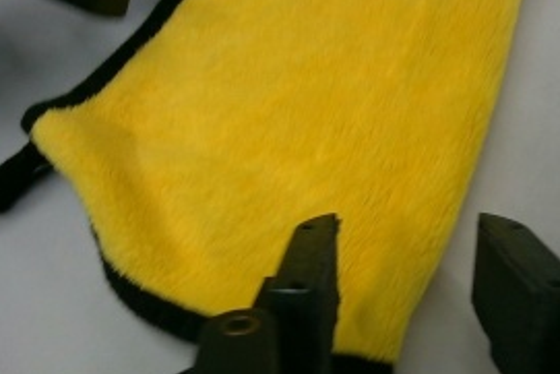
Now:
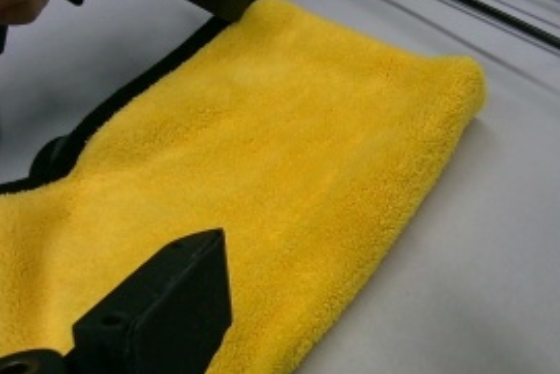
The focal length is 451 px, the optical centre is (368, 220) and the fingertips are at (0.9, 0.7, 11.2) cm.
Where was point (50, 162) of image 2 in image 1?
[92, 73]
